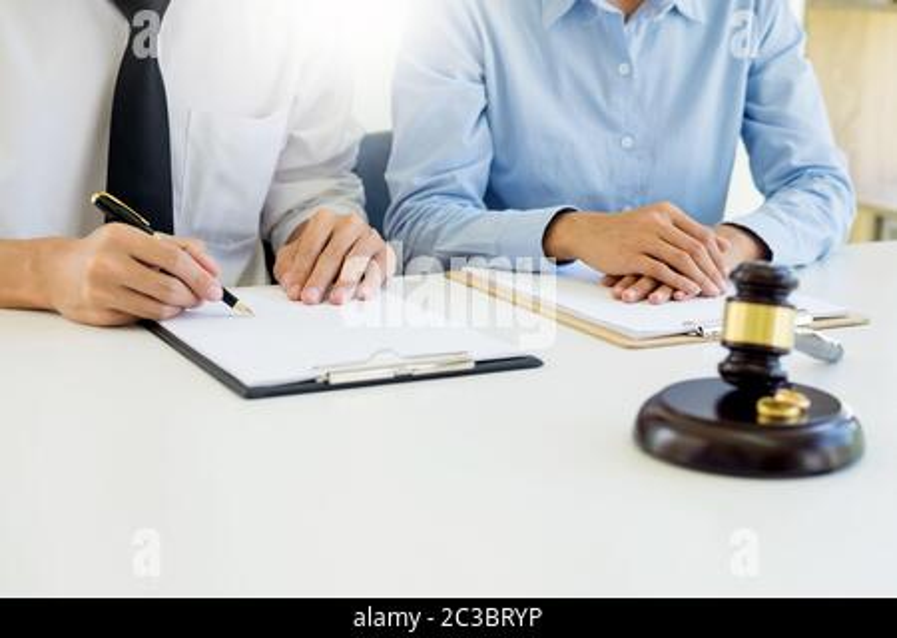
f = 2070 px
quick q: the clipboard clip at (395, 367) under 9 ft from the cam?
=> Yes
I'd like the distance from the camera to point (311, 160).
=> 6.7 ft
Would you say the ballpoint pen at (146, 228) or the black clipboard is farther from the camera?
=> The ballpoint pen
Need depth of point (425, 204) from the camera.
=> 6.6 ft
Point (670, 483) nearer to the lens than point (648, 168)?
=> Yes
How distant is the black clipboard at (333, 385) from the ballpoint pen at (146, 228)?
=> 1.0 ft
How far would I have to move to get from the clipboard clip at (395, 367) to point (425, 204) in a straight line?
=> 1.9 ft
